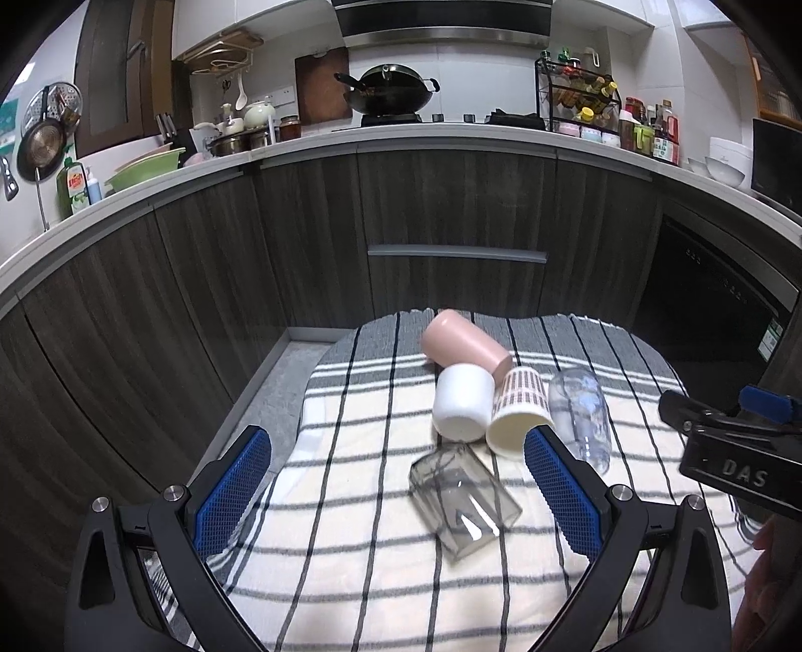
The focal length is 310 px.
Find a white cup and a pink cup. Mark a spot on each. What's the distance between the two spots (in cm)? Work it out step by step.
White cup: at (463, 394), depth ≈ 30.4 cm
Pink cup: at (449, 340), depth ≈ 38.2 cm
Gap in the image plane ≈ 5.5 cm
Depth gap = 38.2 − 30.4 = 7.8 cm
Straight-line distance = √(gap in the image plane² + depth gap²) = √(5.5² + 7.8²) = 9.5 cm
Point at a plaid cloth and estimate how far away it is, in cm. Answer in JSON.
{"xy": [332, 562], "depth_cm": 22.0}
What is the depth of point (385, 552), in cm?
23.0
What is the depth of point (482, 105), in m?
1.031
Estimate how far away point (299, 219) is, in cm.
95.3
